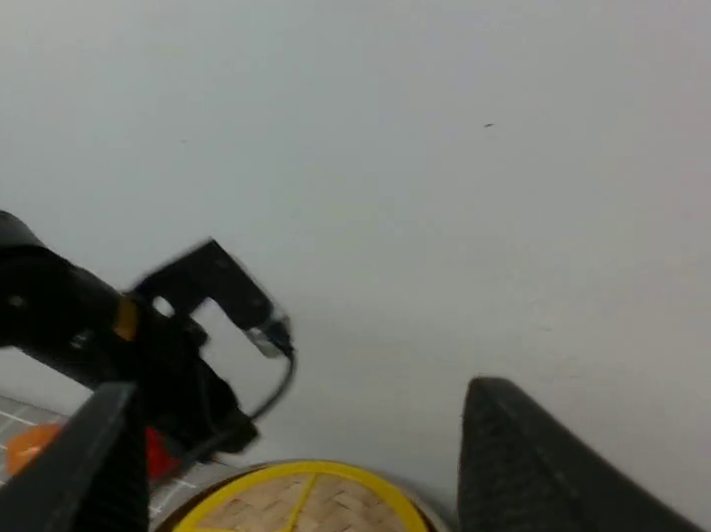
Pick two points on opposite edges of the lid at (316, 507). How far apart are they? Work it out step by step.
True size ≈ 21.2 cm
Opposite edges: (183, 507), (421, 507)
Size in the image = 421 - 183 = 238 px
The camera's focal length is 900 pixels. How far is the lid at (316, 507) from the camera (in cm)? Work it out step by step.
Distance from the camera = focal length * true size / size in the image = 900 * 21.2 / 238 = 80.2 cm
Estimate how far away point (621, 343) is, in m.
0.648
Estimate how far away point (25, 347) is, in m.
0.478
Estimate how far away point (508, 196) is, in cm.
63.4
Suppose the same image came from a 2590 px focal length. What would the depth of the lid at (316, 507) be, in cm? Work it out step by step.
Distance from the camera = focal length * true size / size in the image = 2590 * 21.2 / 238 = 230.7 cm
